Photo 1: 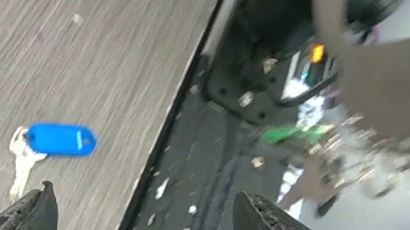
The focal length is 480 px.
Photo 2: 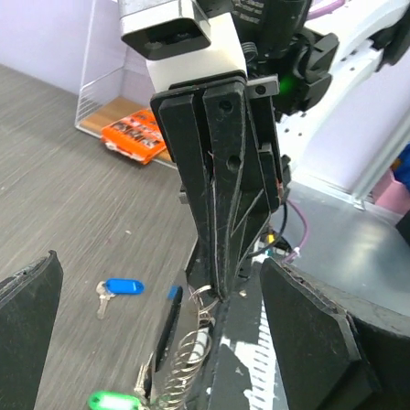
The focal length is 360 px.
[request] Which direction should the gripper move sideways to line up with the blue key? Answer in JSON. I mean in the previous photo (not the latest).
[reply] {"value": "left"}
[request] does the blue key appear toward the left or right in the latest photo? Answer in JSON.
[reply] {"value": "left"}
